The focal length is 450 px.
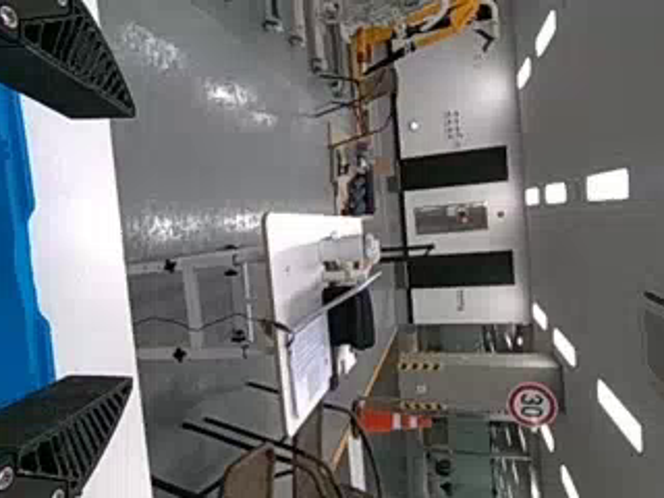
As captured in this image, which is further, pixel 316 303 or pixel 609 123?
pixel 609 123

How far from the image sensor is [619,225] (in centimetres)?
455.7

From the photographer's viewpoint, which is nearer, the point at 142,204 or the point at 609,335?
the point at 142,204

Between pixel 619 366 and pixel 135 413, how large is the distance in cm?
540.9

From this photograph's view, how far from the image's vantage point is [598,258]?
17.188 ft

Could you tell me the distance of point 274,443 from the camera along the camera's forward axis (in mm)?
1872

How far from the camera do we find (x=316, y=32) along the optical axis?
4.068 meters

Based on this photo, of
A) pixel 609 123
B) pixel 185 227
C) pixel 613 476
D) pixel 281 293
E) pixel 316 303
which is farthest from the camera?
pixel 613 476

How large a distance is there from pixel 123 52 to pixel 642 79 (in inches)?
160.92

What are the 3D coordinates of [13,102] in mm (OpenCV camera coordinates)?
(-238, -110, 316)

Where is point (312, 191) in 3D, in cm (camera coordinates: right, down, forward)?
(-18.4, -51.0, 401.1)

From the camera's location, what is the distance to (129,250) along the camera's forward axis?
1681 mm

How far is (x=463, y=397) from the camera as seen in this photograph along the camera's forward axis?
25.464 feet

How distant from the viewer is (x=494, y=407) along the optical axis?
765.1 centimetres

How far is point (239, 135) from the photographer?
2.671 m

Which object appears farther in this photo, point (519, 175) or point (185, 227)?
point (519, 175)

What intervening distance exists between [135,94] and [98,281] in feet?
5.070

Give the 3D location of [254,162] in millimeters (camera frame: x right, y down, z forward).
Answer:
(-502, -553, 2847)

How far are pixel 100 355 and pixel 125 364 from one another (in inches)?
1.72

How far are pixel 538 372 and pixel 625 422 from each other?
2.820 metres

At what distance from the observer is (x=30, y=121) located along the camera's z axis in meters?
0.417

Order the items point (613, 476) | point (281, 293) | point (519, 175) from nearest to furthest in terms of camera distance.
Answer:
1. point (281, 293)
2. point (613, 476)
3. point (519, 175)

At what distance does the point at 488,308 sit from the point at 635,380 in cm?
470.4
